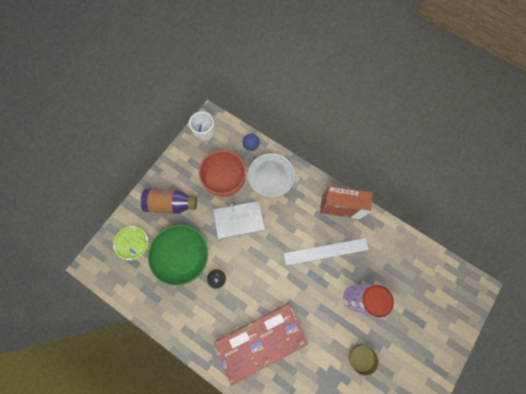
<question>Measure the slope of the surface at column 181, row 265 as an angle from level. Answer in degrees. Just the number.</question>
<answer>0</answer>
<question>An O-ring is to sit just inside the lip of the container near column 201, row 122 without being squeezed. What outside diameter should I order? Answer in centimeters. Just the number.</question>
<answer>5</answer>
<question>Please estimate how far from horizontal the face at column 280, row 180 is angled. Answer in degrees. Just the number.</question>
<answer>2</answer>
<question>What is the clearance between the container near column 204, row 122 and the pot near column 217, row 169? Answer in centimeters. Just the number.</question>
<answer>5</answer>
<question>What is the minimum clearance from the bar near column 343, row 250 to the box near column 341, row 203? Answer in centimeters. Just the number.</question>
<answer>4</answer>
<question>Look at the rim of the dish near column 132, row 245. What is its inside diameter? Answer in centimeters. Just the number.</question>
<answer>7</answer>
